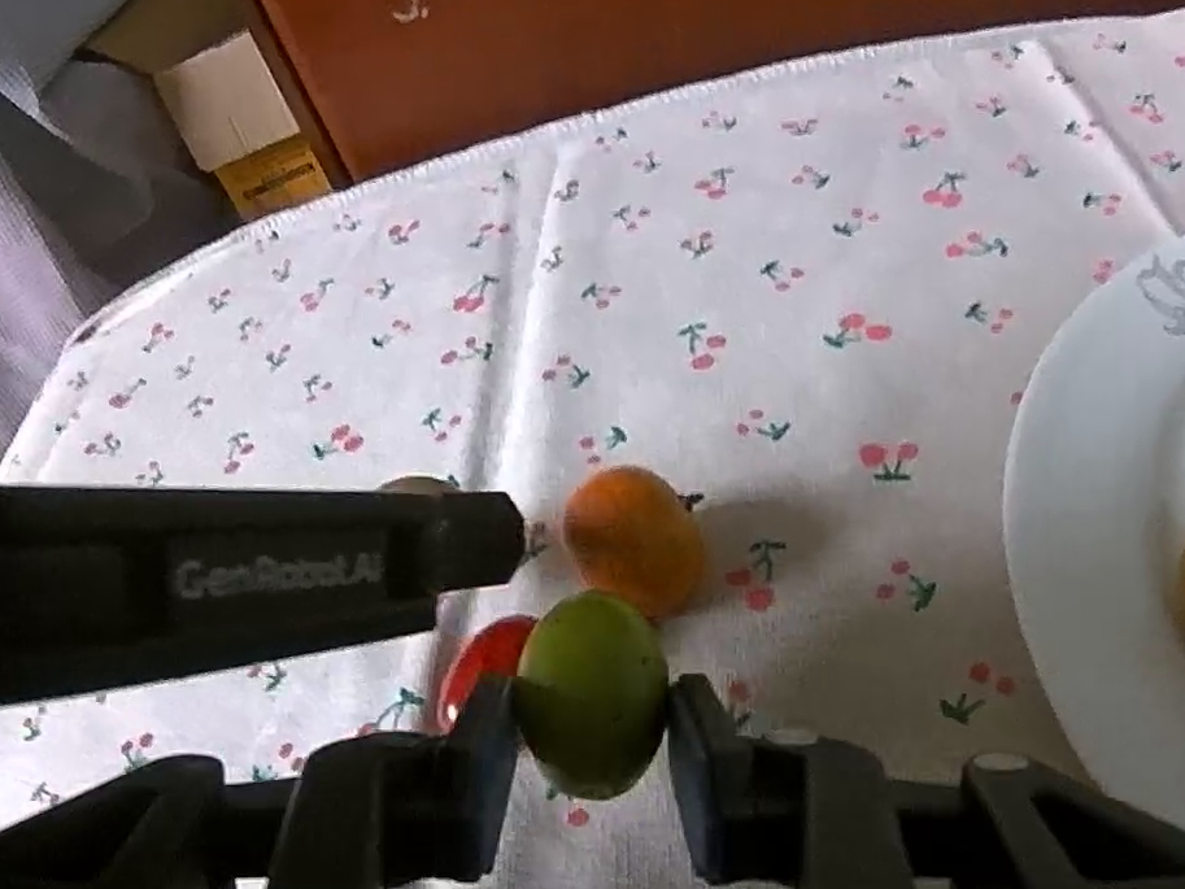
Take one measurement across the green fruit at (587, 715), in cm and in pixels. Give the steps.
True size: about 3.0 cm
Endpoints: (579, 799), (599, 593)
Apparent size = sqrt((599 - 579)^2 + (799 - 593)^2) = 207 px
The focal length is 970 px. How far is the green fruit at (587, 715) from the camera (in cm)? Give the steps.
Distance = focal length * true size / apparent size = 970 * 3.0 / 207 = 14.1 cm
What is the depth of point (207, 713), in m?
0.232
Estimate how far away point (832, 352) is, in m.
0.247
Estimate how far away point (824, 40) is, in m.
0.349
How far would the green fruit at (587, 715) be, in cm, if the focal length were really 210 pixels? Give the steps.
Distance = focal length * true size / apparent size = 210 * 3.0 / 207 = 3.0 cm
